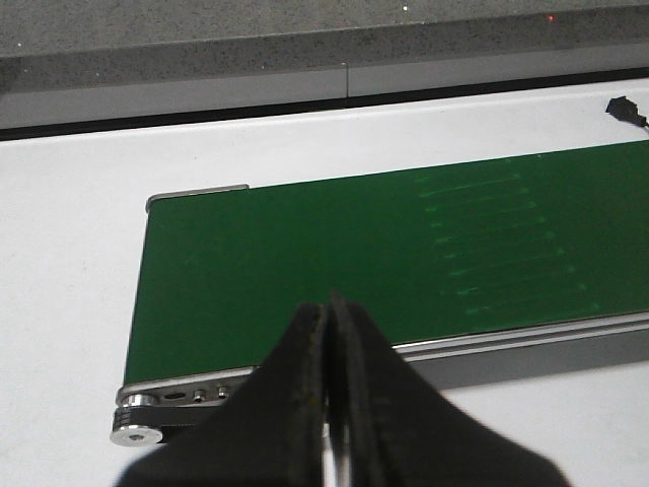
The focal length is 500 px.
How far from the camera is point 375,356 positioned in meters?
0.090

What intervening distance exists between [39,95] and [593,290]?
0.547 m

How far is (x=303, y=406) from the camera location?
7.4 cm

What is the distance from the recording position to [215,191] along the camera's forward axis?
39.0 centimetres

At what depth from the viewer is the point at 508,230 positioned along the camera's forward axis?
13.88 inches

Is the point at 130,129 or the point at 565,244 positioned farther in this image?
the point at 130,129

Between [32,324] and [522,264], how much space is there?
372mm

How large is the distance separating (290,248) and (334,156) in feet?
0.621

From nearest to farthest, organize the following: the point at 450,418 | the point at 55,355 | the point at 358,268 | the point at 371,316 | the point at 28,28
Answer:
the point at 450,418
the point at 371,316
the point at 358,268
the point at 55,355
the point at 28,28

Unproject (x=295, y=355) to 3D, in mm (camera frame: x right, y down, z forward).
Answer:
(-5, 25, 91)

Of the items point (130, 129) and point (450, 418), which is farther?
point (130, 129)

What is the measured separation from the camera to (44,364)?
14.70 inches

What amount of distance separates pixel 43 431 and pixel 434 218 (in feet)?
1.013

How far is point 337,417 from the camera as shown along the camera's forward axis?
10.5 centimetres

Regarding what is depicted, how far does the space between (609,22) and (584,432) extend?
0.416 meters

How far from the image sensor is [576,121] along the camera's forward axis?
0.539 m

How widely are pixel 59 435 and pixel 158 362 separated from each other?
10.9 cm

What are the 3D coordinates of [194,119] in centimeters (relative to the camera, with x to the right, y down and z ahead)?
(-15.0, -11.6, 56.9)

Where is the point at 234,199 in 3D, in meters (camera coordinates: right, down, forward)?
(-0.070, -0.017, 0.385)

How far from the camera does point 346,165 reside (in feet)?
1.667

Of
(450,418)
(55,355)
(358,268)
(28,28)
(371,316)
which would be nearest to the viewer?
(450,418)

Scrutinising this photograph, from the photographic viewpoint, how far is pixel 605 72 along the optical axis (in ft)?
1.907

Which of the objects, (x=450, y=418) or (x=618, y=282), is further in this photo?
(x=618, y=282)
